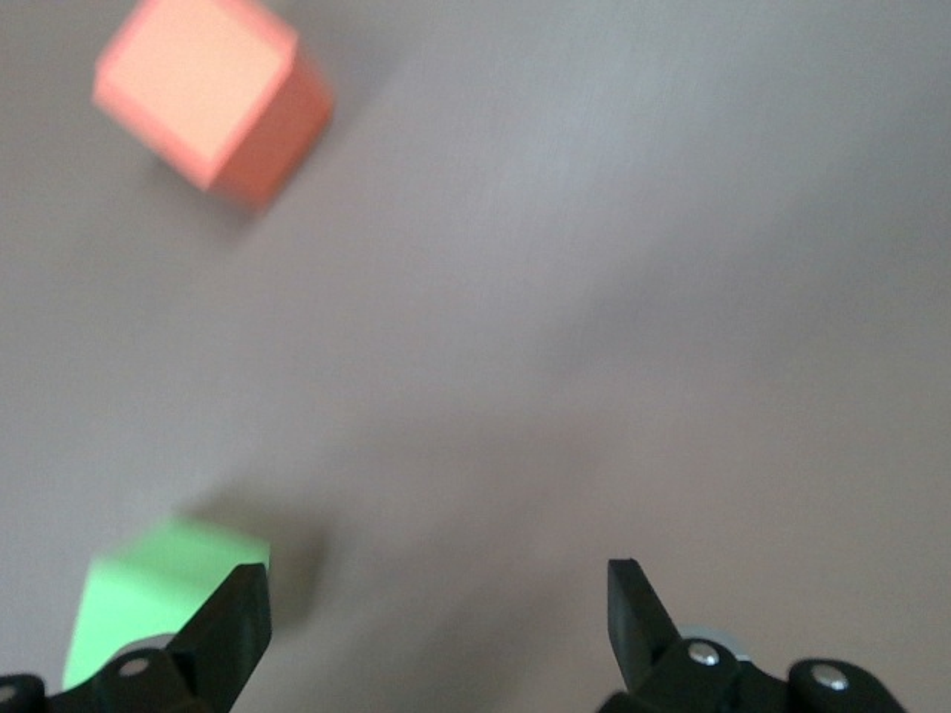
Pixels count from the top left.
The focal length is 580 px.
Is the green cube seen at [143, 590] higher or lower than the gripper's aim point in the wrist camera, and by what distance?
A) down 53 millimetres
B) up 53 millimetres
A) down 53 millimetres
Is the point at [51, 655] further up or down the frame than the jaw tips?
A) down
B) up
A) down
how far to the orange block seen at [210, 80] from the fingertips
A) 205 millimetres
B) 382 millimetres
A) 205 millimetres
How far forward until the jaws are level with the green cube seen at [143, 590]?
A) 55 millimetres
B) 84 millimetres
B) 84 millimetres
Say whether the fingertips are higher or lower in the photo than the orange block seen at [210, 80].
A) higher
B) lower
B) lower
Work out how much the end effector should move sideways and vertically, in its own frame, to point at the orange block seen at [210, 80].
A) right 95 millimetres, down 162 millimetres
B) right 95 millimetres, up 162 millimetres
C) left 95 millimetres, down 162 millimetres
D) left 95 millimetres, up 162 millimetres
D) left 95 millimetres, up 162 millimetres
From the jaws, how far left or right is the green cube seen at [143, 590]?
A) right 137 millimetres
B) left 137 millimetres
B) left 137 millimetres
